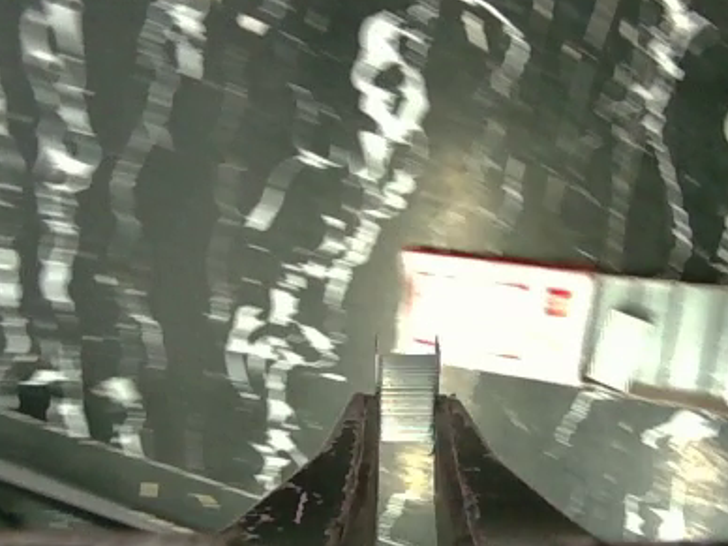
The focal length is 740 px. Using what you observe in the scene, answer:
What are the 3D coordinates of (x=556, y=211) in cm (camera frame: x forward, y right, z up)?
(25.3, 6.7, 2.1)

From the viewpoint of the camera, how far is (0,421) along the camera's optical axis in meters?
0.392

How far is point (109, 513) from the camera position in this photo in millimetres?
365

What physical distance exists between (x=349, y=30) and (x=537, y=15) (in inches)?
2.77

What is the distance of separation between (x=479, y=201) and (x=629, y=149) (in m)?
0.054

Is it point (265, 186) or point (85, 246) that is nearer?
point (265, 186)

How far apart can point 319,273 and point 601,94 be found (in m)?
0.125

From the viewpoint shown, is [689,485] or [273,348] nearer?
[689,485]

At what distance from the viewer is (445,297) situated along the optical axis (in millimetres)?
262

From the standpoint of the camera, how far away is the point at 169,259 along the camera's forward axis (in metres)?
0.328

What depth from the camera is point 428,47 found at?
0.267 metres

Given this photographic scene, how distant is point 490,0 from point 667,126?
0.243ft

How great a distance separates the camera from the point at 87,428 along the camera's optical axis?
1.185 feet

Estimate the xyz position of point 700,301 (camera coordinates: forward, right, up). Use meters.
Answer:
(0.232, 0.110, -0.009)

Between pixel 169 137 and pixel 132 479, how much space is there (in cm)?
16.3

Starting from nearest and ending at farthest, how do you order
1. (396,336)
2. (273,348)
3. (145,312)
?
(396,336)
(273,348)
(145,312)

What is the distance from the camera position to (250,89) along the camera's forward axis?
30.0 cm

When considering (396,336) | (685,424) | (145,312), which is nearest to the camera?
(685,424)

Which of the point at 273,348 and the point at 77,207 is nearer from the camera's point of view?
the point at 273,348

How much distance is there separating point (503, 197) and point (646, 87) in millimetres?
59

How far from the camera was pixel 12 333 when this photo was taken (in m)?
0.375

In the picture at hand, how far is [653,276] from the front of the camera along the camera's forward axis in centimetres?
24.0

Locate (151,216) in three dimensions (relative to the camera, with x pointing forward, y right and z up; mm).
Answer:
(329, -92, 24)
